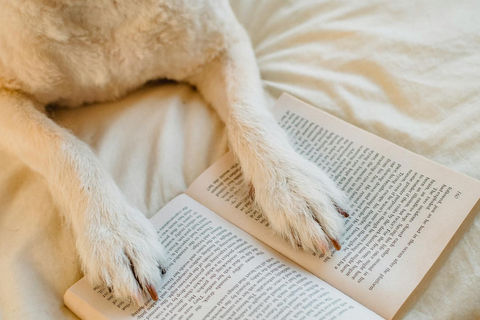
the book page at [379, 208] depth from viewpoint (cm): 44.4
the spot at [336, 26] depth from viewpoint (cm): 55.7
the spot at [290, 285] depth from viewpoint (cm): 40.8
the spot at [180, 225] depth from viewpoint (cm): 44.8
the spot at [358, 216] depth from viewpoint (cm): 44.4
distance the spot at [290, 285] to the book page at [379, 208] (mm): 88
